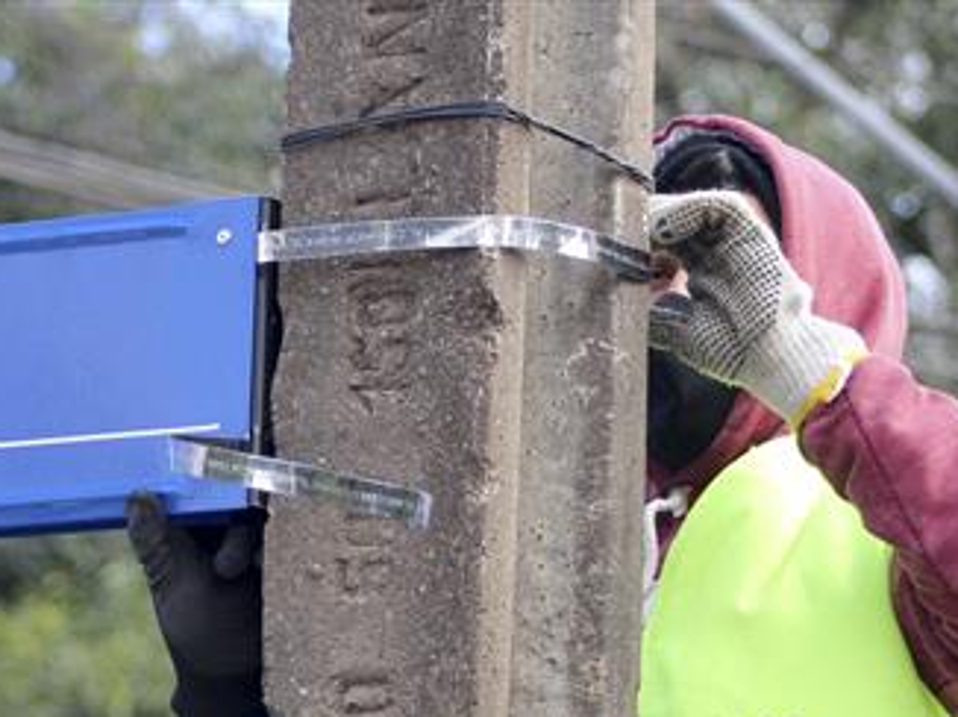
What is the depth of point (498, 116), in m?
5.99
